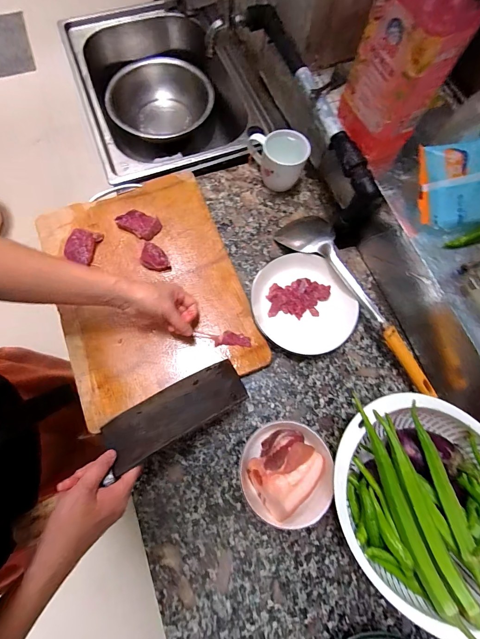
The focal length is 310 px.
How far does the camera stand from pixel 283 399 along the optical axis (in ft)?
1.655

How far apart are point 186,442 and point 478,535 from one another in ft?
1.231

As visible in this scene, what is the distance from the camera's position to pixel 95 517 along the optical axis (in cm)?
30.1

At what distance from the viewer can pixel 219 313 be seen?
51.5 cm

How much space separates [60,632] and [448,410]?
1.782m

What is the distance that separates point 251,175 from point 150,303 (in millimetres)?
357

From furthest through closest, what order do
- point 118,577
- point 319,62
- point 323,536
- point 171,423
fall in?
1. point 118,577
2. point 319,62
3. point 323,536
4. point 171,423

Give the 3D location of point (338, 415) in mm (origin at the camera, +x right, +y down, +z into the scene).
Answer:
(153, 150, 503)

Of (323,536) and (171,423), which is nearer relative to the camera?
(171,423)

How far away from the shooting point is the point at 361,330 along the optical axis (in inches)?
21.42

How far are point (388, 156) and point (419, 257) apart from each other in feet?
0.555

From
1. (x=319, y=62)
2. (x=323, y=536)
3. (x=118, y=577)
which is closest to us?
(x=323, y=536)

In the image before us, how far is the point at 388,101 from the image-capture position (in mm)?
396

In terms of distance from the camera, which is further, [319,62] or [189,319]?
[319,62]

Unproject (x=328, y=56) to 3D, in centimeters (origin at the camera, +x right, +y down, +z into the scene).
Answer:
(14.6, -43.8, 50.9)

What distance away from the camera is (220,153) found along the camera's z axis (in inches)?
24.63

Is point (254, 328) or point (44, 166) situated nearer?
point (254, 328)

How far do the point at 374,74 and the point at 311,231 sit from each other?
23.3 cm

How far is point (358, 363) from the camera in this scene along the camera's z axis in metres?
0.528

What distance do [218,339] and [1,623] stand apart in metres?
0.361

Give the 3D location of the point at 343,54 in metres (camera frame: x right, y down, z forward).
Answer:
(0.167, -0.436, 0.503)

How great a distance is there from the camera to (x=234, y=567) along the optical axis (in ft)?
1.442

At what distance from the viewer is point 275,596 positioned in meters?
0.435
